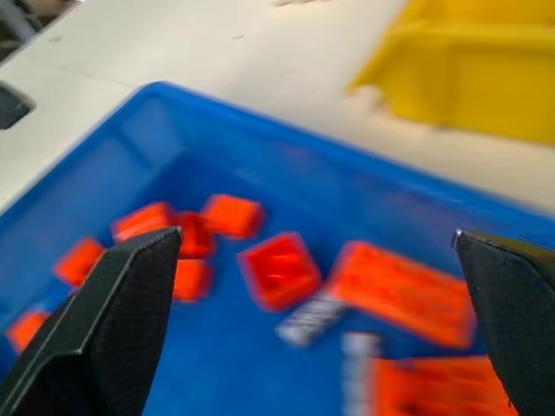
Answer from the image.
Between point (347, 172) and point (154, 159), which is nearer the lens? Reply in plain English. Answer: Point (347, 172) is nearer the lens.
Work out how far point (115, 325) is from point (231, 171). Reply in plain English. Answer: The distance is about 0.222 m.
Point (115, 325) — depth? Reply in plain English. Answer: Roughly 0.063 m.
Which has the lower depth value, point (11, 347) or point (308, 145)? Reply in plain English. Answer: Point (308, 145).
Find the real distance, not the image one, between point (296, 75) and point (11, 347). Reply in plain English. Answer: Around 0.292 m.
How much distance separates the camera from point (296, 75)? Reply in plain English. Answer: Approximately 0.333 m.
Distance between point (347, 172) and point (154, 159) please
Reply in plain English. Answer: approx 0.174 m
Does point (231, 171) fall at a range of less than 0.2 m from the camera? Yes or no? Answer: No
